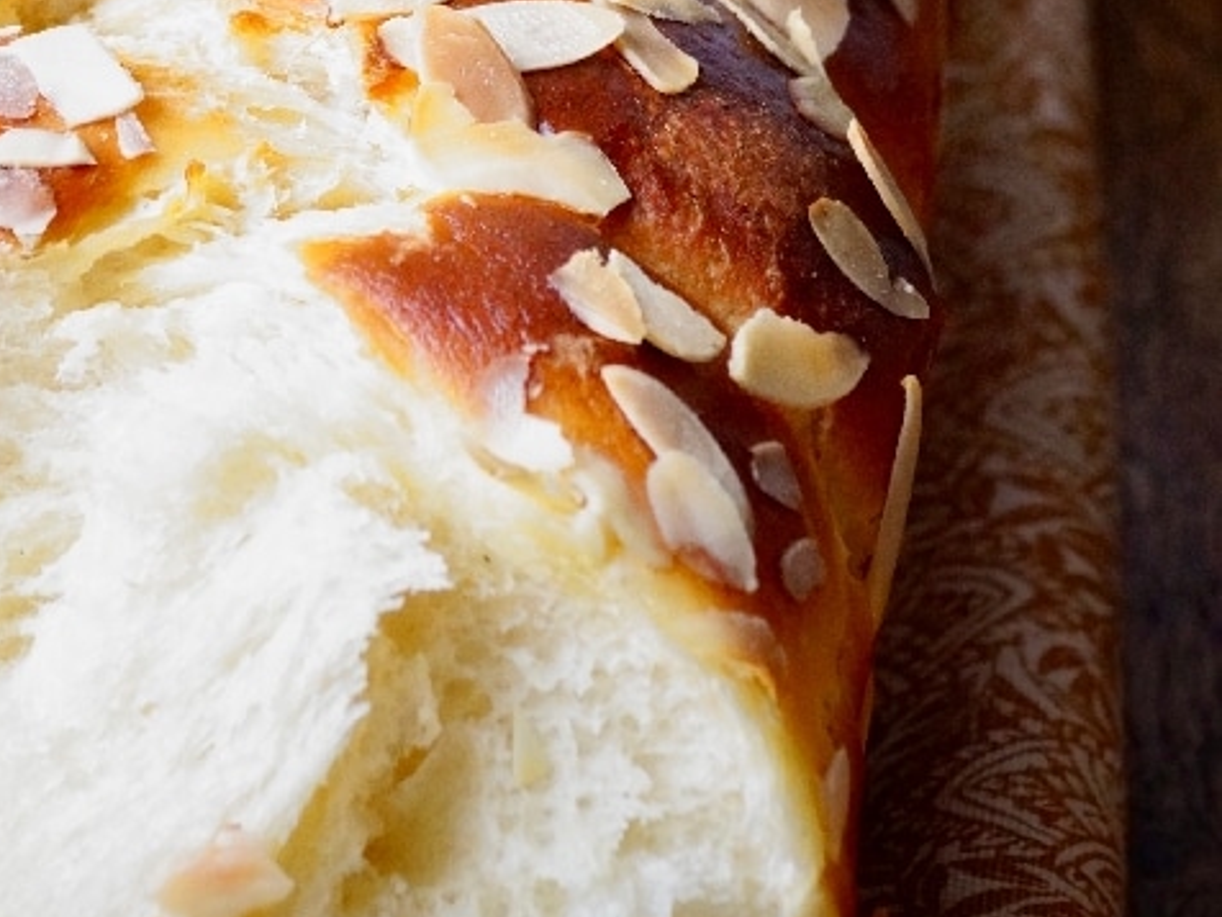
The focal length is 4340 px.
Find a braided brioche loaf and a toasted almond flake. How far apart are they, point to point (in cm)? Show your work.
Braided brioche loaf: pixel (273, 412), depth ≈ 33.1 cm
Toasted almond flake: pixel (897, 504), depth ≈ 35.3 cm
Difference in the image plane ≈ 5.1 cm
Depth difference = 35.3 - 33.1 = 2.2 cm
Distance = sqrt(difference in the image plane^2 + depth difference^2) = sqrt(5.1^2 + 2.2^2) = 5.6 cm
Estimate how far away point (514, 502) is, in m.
0.323
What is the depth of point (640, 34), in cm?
35.8
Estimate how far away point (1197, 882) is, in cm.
38.9
